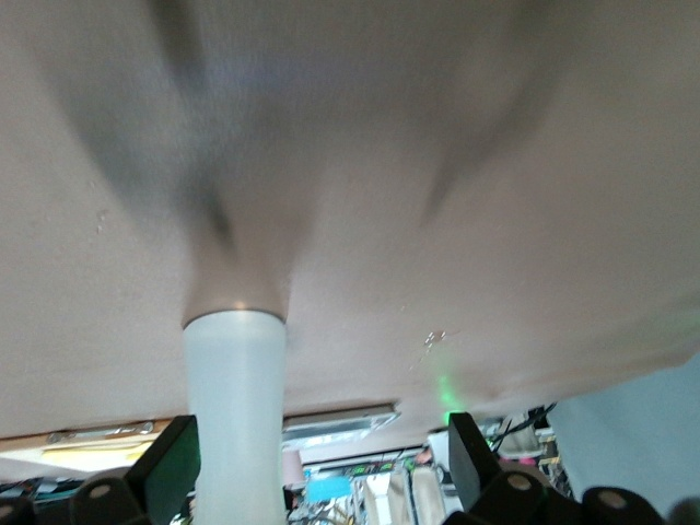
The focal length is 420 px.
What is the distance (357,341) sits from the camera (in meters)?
0.38

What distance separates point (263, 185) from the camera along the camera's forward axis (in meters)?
0.17

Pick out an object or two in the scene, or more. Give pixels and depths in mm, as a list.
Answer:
- bottle (235, 406): 252 mm

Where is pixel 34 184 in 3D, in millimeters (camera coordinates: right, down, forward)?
(-115, -29, 151)

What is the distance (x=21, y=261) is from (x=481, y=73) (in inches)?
8.31

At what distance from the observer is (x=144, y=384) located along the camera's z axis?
1.298 feet

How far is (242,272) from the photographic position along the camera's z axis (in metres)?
0.23

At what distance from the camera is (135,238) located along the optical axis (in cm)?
19.0

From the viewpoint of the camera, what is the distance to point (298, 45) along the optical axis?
0.392ft

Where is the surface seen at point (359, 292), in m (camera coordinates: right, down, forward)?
(0.004, 0.019, 0.280)

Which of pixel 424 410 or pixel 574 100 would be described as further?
pixel 424 410

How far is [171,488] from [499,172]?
0.17 m

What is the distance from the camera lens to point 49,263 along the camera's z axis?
7.74 inches

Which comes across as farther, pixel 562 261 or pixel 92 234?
pixel 562 261

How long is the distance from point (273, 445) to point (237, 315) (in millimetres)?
83

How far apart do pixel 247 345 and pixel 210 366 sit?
26 mm

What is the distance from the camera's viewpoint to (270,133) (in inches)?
5.81

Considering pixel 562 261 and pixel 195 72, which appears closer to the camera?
pixel 195 72
